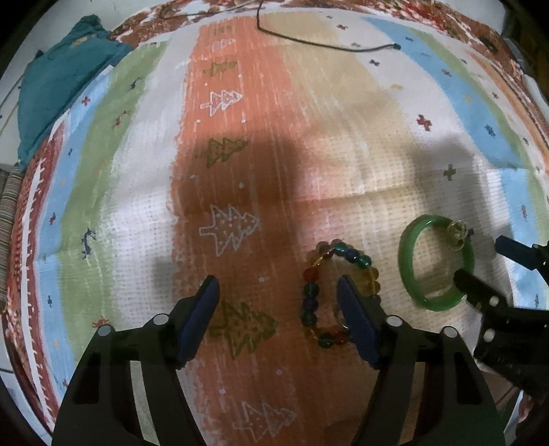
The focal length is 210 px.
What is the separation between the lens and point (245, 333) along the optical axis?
0.381ft

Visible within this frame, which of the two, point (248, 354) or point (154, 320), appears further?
point (248, 354)

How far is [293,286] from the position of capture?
12.6 cm

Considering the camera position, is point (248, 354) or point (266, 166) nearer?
point (248, 354)

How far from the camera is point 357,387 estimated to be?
0.337 ft

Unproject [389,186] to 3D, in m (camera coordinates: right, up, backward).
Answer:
(0.083, 0.029, -0.139)

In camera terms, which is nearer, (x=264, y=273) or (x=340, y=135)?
(x=264, y=273)

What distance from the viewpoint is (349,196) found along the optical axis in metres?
0.140

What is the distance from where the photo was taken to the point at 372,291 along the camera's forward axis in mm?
122

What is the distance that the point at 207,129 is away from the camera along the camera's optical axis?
0.162 metres

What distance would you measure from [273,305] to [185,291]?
0.059m

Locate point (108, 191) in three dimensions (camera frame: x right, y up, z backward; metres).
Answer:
(-0.159, 0.033, -0.149)

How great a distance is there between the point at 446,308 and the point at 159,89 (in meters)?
0.365

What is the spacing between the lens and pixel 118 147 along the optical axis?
0.544 feet

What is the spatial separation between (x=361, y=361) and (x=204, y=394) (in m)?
0.106

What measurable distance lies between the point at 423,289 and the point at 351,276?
58 mm

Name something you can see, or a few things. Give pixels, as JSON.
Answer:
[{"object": "multicoloured beaded bracelet", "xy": [317, 298]}, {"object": "teal cloth", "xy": [62, 79]}, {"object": "black cable", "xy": [325, 46]}, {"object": "green bangle", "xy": [405, 264]}]

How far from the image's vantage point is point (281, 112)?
16.3 centimetres
